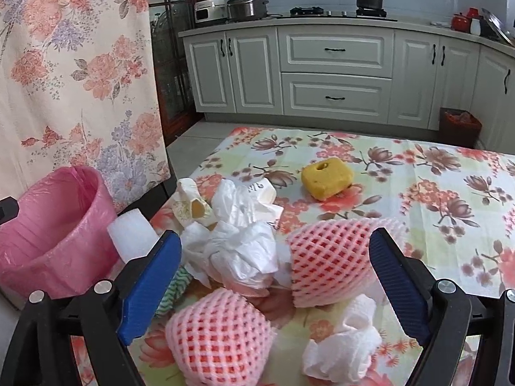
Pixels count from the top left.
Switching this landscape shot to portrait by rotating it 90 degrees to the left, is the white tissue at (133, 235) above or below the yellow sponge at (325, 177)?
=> below
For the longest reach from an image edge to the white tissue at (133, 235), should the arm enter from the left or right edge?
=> right
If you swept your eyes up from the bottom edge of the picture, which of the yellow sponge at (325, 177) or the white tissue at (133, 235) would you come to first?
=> the white tissue
